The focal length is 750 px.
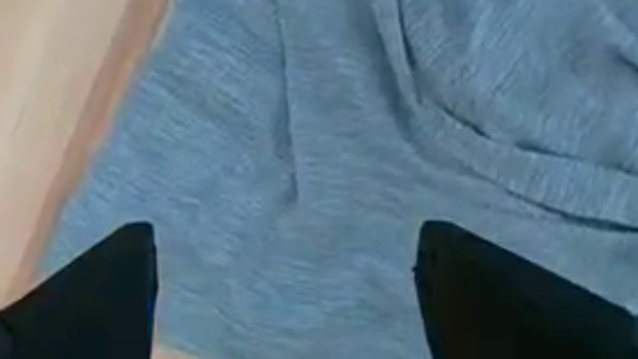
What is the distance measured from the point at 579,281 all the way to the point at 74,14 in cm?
23.7

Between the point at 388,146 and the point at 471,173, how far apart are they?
0.03 metres

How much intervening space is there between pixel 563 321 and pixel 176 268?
251mm

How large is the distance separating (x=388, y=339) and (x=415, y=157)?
0.248 feet

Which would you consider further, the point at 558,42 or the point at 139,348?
the point at 558,42

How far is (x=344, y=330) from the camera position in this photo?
1.034 ft

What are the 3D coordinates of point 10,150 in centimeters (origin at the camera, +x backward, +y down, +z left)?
(-31.5, -1.2, 13.6)

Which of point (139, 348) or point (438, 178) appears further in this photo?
point (438, 178)

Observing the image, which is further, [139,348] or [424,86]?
[424,86]

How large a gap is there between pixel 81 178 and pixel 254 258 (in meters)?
0.08

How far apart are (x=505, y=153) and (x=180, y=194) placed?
0.433 feet

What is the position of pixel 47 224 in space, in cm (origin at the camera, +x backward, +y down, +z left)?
(-31.6, 2.0, 11.9)

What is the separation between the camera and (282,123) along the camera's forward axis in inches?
12.15

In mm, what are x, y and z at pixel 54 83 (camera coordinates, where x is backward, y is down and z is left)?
(-315, -42, 117)

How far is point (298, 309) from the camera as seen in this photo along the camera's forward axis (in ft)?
1.03

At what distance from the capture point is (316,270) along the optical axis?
1.023ft

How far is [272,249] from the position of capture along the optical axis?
1.022 feet

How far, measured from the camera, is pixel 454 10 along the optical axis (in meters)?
0.30

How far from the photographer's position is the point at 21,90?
31.5cm

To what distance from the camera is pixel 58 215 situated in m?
0.32

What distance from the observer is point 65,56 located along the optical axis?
316 millimetres
